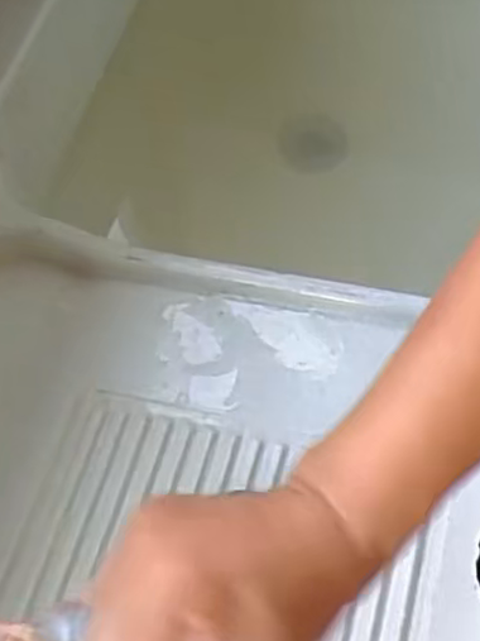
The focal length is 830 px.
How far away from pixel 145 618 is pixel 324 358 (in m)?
0.344

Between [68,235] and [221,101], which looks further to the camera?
[221,101]

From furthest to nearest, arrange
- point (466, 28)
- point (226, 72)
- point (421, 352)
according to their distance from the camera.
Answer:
point (226, 72)
point (466, 28)
point (421, 352)

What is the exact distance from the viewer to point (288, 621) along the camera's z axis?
293 mm

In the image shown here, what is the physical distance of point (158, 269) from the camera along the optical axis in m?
0.660

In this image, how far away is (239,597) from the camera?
0.290 m

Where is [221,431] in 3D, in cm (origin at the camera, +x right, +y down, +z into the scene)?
(-1.2, 7.9, 60.4)

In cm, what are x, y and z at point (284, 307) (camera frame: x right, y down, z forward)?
(3.5, -1.0, 63.0)

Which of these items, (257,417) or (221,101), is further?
(221,101)

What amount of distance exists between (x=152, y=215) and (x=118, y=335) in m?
0.647

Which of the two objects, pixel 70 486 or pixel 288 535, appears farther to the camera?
pixel 70 486

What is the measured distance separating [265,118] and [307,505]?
0.883m

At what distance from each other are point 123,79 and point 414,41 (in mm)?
391

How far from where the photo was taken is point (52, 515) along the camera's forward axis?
613 millimetres

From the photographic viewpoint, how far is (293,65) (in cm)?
104.8

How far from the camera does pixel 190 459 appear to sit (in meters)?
0.599

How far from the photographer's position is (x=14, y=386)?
2.138 ft

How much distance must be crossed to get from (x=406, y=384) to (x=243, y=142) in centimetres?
89.2

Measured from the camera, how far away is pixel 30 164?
0.737m

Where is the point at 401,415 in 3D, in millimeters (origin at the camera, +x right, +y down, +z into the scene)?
(63, 37, 322)

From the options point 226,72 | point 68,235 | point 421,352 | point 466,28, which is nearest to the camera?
point 421,352

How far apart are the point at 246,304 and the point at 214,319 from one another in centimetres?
2.8

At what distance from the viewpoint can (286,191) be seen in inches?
48.14
